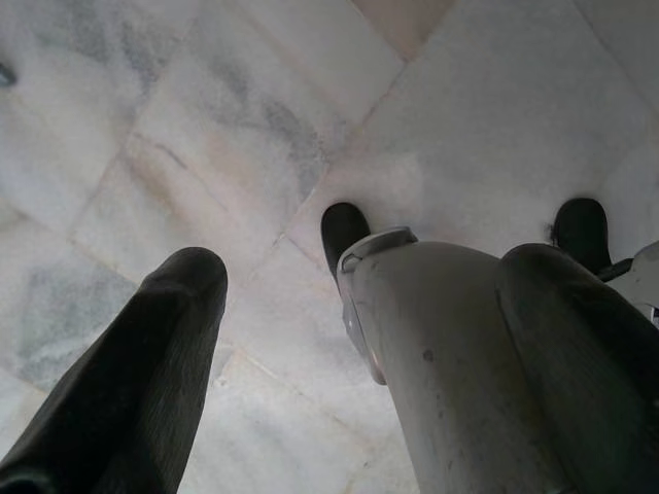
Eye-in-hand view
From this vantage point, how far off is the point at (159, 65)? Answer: 22.4 inches.
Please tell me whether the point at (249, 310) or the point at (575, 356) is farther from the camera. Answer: The point at (249, 310).
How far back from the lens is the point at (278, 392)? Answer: 24.4 inches.
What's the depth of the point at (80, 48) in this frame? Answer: 22.5 inches.
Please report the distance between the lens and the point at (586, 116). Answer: 21.9 inches.
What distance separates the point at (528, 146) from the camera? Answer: 22.2 inches.
